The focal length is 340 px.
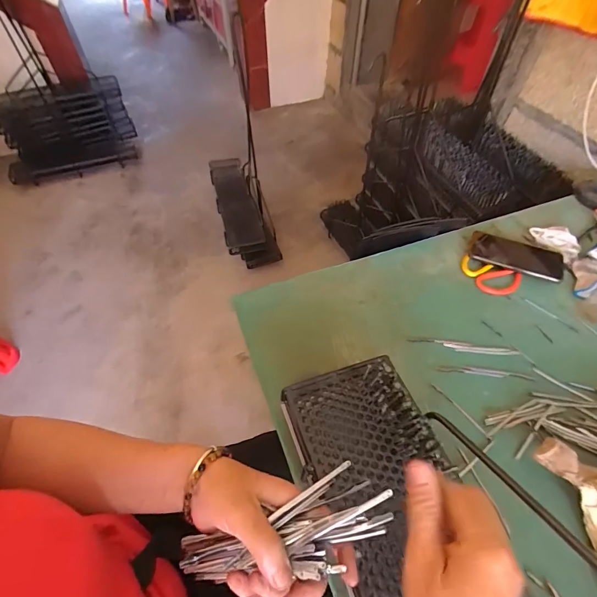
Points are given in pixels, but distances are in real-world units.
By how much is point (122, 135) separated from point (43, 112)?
396 mm

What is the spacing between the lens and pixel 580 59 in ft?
3.151

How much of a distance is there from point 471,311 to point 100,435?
1.866 ft

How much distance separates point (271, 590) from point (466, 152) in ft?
3.986

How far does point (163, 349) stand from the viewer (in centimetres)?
122.3

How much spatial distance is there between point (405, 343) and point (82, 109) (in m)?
2.221

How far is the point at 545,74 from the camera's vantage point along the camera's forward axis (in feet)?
3.442

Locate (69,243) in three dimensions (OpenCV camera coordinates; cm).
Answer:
(-117.8, -28.4, 174.8)

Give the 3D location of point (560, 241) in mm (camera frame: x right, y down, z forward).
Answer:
(534, -116, 691)

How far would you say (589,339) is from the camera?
0.567 meters

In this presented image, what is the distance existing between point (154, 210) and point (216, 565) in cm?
171.4

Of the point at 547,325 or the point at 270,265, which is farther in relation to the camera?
the point at 270,265

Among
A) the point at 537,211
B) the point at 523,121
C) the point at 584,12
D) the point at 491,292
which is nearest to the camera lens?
the point at 491,292

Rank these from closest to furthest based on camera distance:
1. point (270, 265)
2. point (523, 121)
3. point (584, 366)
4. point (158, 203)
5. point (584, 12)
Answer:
point (584, 366), point (584, 12), point (523, 121), point (270, 265), point (158, 203)

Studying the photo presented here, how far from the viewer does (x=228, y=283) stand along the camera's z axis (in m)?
1.356

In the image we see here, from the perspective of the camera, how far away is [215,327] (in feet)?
4.122

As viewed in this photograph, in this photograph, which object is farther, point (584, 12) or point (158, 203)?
point (158, 203)

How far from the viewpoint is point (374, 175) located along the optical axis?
136.6cm

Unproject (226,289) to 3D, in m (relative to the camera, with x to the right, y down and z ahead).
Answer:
(-0.282, -0.036, 1.335)

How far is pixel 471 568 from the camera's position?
19.5cm

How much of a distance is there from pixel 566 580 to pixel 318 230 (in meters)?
1.377

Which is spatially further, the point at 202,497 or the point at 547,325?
the point at 547,325

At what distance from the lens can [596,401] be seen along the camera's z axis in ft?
1.632
